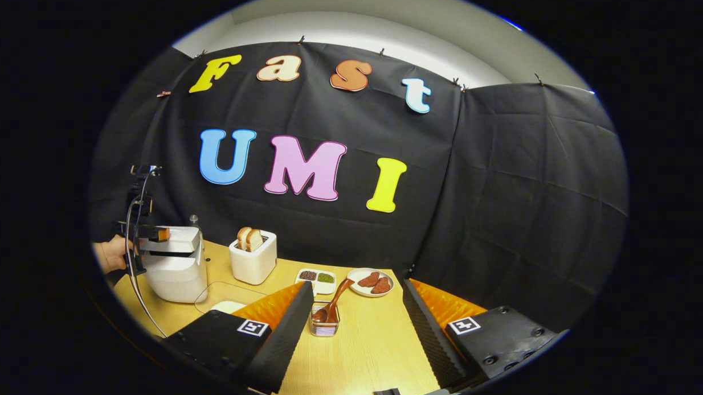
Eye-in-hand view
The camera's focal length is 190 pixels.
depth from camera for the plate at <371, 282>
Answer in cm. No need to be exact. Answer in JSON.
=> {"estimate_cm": 67}
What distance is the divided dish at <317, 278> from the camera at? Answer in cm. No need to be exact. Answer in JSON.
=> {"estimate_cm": 66}
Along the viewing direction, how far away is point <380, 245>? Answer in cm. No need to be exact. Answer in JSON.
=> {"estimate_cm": 94}
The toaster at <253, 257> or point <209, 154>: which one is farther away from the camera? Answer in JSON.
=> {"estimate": "point <209, 154>"}
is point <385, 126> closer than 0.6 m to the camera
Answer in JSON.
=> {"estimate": false}
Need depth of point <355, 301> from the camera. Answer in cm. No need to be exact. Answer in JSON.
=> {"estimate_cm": 55}
